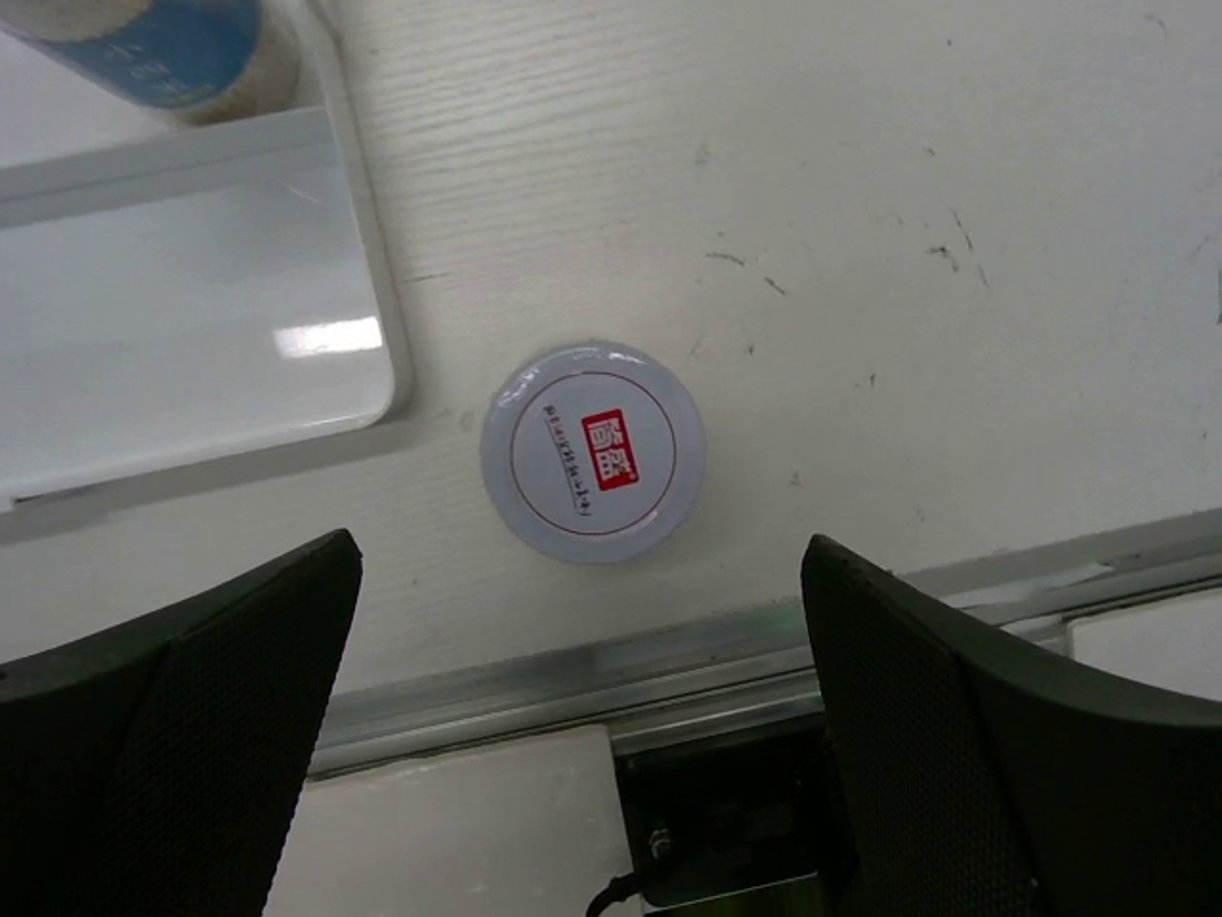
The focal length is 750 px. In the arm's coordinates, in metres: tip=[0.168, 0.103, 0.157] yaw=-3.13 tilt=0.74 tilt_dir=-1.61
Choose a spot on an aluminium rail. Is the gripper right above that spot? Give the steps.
Aluminium rail: at (762, 658)
Going straight down, the gripper lands at: (579, 500)
Error right in the image ≈ 0.079 m
Error up in the image ≈ -0.089 m
Image right, in the arm's axes = (cos(yaw), sin(yaw)) = (cos(-3.13), sin(-3.13)) = (-1.000, -0.012)
Image up, in the arm's axes = (-sin(yaw), cos(yaw)) = (0.012, -1.000)
Move = error right · image right + error up · image up = 0.079 · (-1.000, -0.012) + (-0.089) · (0.012, -1.000) = (-0.080, 0.088) m
Goal = tip + move = (0.168, 0.103) + (-0.080, 0.088) = (0.088, 0.191) m
Length of the move = √((-0.080)² + 0.088²) = 0.119 m
Lined up (within 0.02 m)? 0.119 ≥ 0.02, so no
